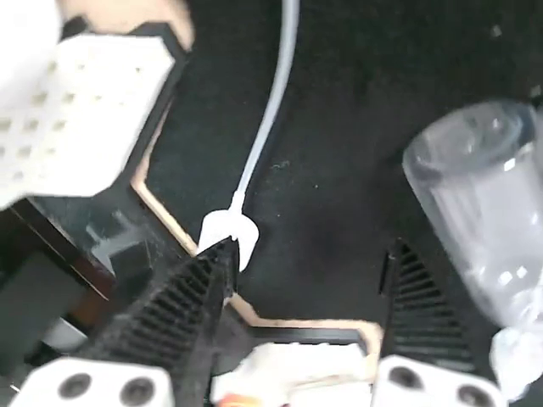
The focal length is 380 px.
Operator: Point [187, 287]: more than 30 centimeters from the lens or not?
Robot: no
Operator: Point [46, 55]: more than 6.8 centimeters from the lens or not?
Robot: yes
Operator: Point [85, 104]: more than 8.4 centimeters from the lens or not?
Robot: yes
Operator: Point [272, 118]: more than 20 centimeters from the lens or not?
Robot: no
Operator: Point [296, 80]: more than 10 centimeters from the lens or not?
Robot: yes
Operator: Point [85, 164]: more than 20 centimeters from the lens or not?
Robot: no
